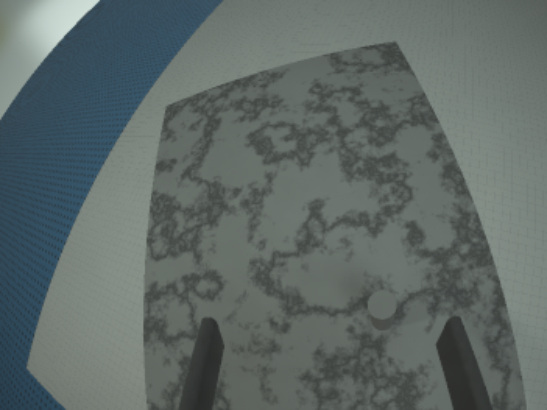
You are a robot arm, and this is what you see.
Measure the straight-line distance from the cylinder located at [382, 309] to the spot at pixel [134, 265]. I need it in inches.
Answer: Around 10.8 in
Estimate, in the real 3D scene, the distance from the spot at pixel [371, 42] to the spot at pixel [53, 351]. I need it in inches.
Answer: Around 23.0 in
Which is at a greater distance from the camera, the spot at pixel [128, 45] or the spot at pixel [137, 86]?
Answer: The spot at pixel [128, 45]
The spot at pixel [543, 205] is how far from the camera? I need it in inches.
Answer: Around 9.0 in
